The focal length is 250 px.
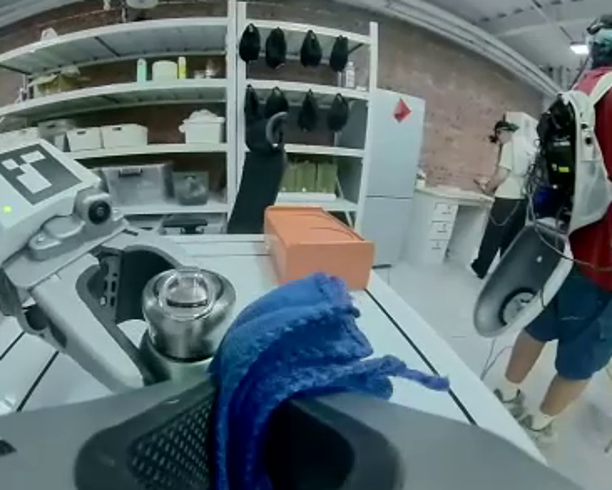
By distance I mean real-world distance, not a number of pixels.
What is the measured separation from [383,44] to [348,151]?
1.585m

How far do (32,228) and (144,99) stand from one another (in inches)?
87.08

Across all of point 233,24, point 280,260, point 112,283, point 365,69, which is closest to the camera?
point 112,283

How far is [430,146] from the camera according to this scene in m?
2.831

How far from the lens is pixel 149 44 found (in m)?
1.420

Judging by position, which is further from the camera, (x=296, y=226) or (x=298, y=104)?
(x=298, y=104)

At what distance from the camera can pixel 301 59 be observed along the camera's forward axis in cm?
152.9

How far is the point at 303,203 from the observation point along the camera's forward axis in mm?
1959

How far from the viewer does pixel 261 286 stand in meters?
0.398

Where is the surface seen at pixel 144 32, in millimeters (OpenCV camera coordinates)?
(-1019, -1495, 1202)

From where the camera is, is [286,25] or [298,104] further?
[298,104]

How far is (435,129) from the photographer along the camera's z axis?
278.5 cm

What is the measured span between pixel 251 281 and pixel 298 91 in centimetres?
163.8

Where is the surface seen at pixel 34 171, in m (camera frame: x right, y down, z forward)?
(-0.180, -0.053, 0.107)

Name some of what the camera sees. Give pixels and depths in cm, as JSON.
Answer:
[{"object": "bottle", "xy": [184, 306], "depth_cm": 10.8}]

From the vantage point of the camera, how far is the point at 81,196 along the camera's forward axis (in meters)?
0.131

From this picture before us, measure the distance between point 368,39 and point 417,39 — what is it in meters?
1.387

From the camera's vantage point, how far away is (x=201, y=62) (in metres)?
1.788
